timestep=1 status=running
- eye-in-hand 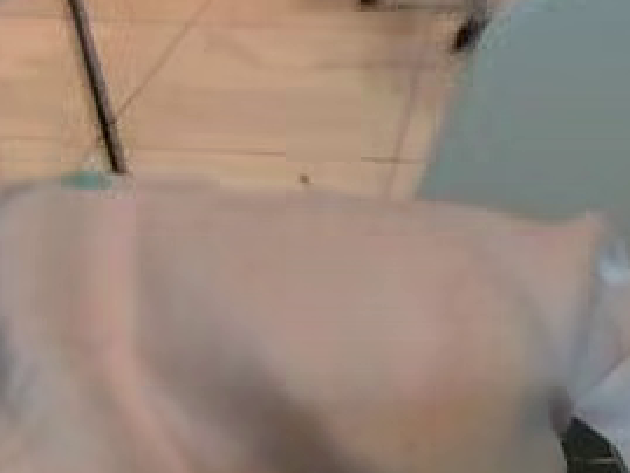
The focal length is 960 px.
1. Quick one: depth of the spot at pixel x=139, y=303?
11.5 centimeters
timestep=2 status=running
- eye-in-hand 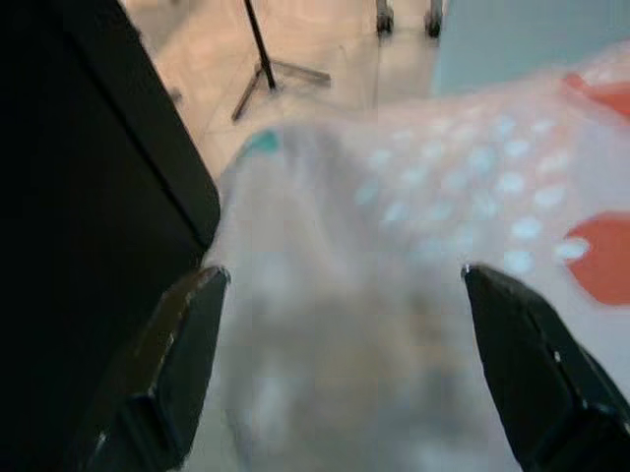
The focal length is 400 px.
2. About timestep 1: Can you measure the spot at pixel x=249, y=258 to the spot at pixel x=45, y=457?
3.3 centimeters
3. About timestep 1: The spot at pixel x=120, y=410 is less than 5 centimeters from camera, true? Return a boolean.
False
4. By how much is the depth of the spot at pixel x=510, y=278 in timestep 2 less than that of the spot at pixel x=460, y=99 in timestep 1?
33.0 centimeters
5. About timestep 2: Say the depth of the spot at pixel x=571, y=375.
6.9 centimeters
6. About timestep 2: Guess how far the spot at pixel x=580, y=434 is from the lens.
6.9 centimeters
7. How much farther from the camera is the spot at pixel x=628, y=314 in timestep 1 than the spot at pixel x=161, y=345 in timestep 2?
4.6 centimeters
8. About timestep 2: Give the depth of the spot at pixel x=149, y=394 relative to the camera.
6.7 centimeters
